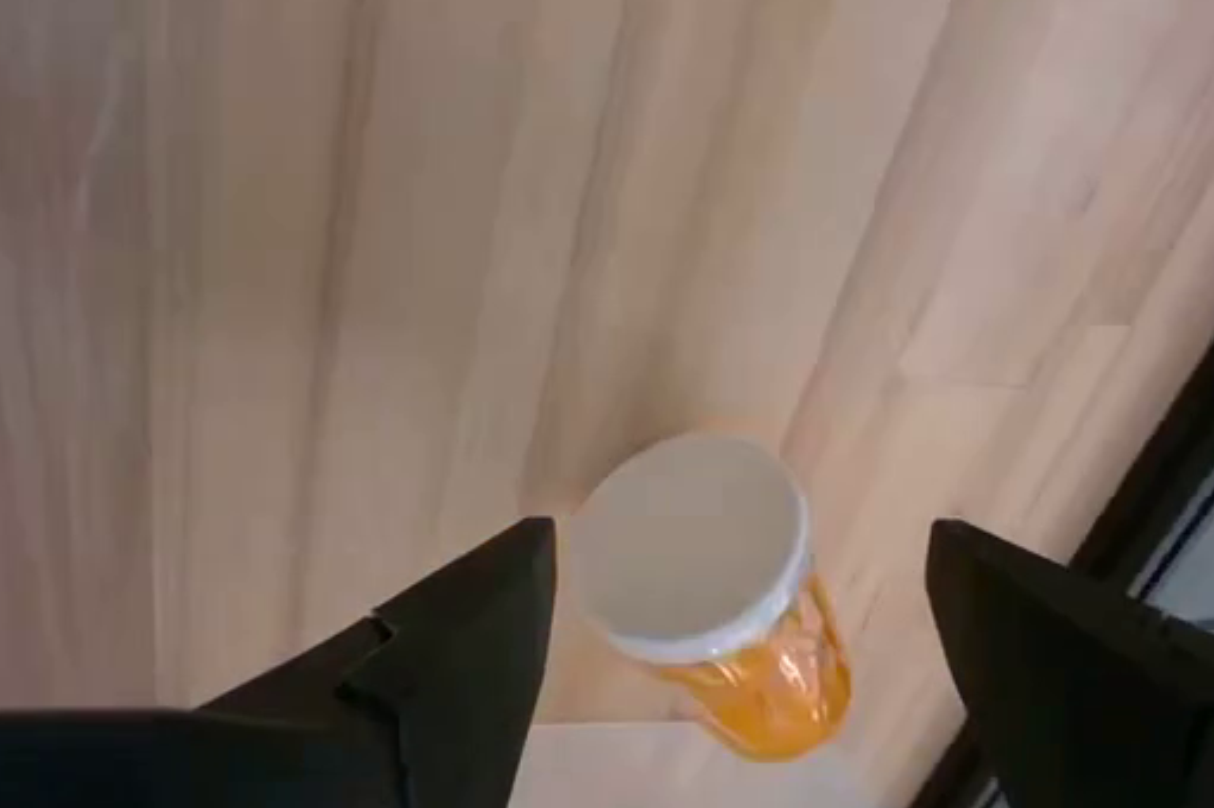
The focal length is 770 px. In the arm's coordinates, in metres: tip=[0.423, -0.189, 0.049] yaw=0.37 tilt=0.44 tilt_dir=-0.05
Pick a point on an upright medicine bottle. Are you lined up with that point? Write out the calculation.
Upright medicine bottle: at (706, 588)
Spot straight below the gripper: (638, 399)
Gap right in the image: about -0.003 m
Gap up in the image: about -0.015 m
Image right, in the arm's axes = (cos(yaw), sin(yaw)) = (cos(0.37), sin(0.37)) = (0.932, 0.362)
Image up, in the arm's axes = (-sin(yaw), cos(yaw)) = (-0.362, 0.932)
Move = gap right * image right + gap up * image up = -0.003 * (0.932, 0.362) + (-0.015) * (-0.362, 0.932) = (0.003, -0.015) m
New position = tip + move = (0.423, -0.189) + (0.003, -0.015) = (0.426, -0.204) m
Distance to move = sqrt(0.003^2 + (-0.015)^2) = 0.015 m
Lined up (within 0.02 m)? 0.015 < 0.02, so yes
